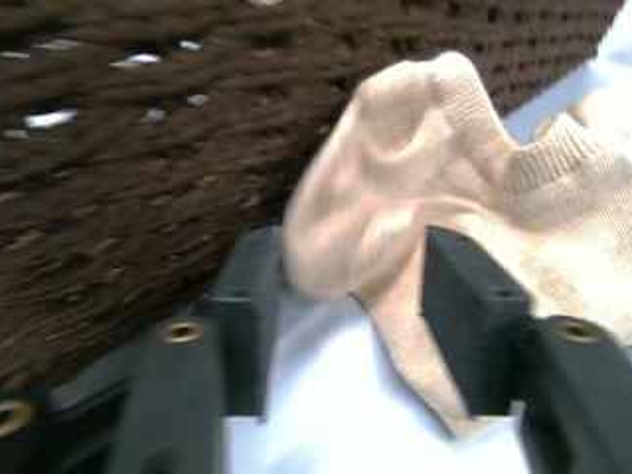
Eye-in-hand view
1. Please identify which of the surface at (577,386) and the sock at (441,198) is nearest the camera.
The surface at (577,386).
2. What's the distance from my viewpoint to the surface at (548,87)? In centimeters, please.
Around 26.1 centimeters.
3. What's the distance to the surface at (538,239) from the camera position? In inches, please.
Around 6.2 inches.
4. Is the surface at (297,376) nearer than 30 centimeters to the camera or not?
Yes.
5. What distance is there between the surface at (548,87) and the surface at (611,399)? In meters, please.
Around 0.257 meters.
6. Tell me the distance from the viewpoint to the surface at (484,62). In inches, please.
Around 6.9 inches.
